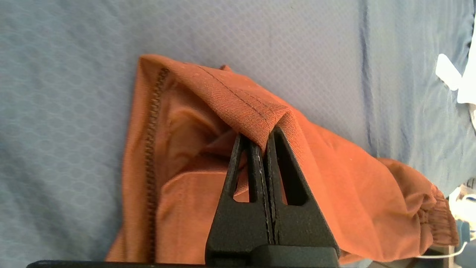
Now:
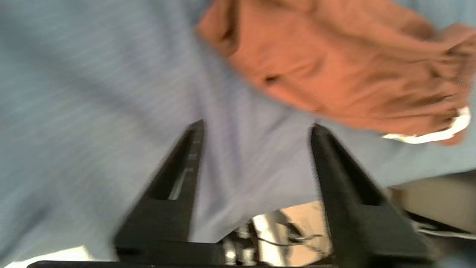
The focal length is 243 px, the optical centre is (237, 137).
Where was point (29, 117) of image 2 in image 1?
out of view
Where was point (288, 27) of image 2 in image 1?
hidden
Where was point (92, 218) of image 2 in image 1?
out of view
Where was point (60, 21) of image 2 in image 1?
out of view
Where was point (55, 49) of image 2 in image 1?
out of view
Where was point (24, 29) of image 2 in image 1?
out of view
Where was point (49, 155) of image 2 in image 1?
out of view
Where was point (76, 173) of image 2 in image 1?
out of view
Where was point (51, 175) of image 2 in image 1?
out of view
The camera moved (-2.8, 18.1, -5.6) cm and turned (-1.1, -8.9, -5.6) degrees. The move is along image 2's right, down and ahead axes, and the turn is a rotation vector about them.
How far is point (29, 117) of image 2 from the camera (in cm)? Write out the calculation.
Same point in image 1: out of view, so can't triangulate
Depth ~ 17.2 cm
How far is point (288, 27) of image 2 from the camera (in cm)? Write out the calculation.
Same point in image 1: hidden, so can't triangulate
Depth ~ 24.7 cm
